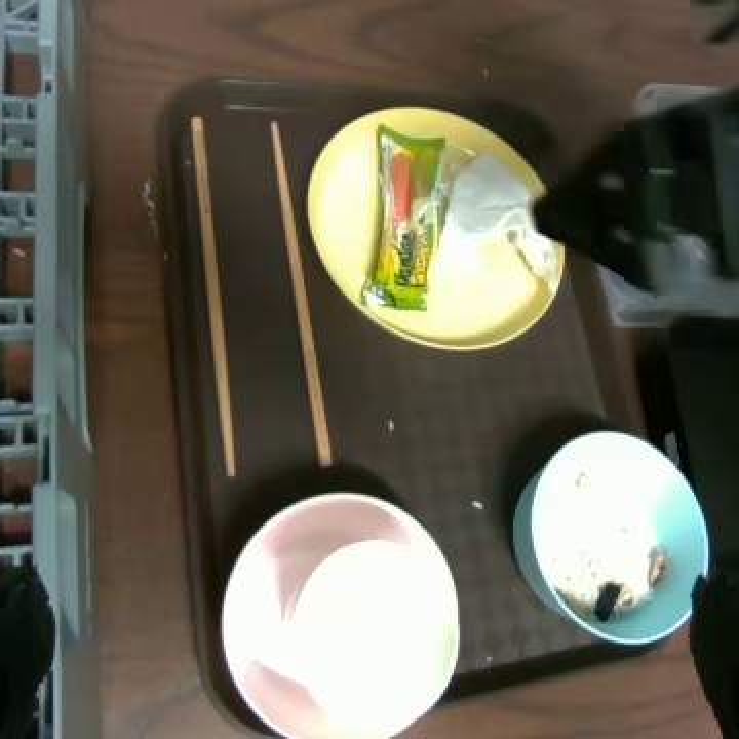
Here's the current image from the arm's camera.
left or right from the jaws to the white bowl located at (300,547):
Left.
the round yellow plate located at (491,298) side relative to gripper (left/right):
Right.
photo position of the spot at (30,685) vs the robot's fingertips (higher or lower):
Lower.
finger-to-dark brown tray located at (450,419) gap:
33.5 centimeters.
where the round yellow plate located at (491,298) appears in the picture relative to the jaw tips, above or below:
Above.
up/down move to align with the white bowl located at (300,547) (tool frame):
Down 16.3 centimeters.
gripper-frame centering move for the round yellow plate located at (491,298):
Right 8.6 centimeters / down 8.6 centimeters.
